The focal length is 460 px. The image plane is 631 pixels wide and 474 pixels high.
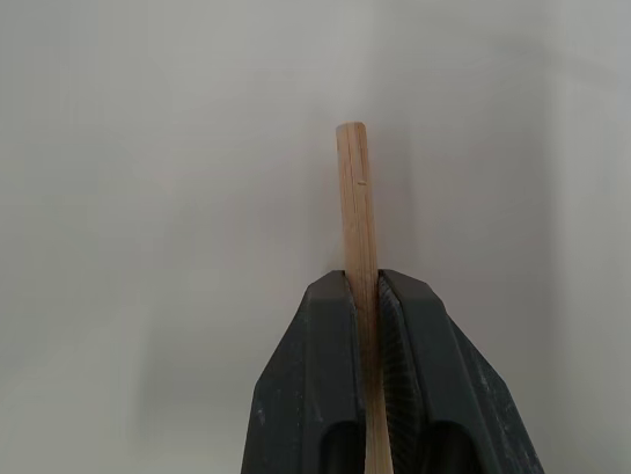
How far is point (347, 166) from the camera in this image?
97 millimetres

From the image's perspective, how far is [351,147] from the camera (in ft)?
0.320

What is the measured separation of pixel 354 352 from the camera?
6.8cm

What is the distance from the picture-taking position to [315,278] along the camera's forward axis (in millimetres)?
107

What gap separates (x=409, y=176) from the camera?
0.116 metres

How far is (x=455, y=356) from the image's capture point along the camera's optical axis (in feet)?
0.217

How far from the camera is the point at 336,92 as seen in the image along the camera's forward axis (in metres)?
0.120

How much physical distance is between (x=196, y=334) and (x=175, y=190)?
0.114ft

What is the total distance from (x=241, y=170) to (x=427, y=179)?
4.7 cm

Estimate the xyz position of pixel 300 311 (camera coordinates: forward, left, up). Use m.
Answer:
(0.078, 0.003, -0.013)

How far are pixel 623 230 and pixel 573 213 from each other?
14mm

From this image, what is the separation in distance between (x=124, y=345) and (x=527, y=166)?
0.361 ft

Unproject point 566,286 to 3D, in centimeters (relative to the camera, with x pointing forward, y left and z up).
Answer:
(11.4, -6.4, -1.3)

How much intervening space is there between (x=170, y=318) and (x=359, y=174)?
53mm

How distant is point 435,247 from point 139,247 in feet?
0.233

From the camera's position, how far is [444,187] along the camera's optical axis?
0.117m

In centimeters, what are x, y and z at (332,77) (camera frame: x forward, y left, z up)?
(12.1, -0.5, 4.2)

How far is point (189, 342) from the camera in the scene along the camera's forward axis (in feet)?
0.334
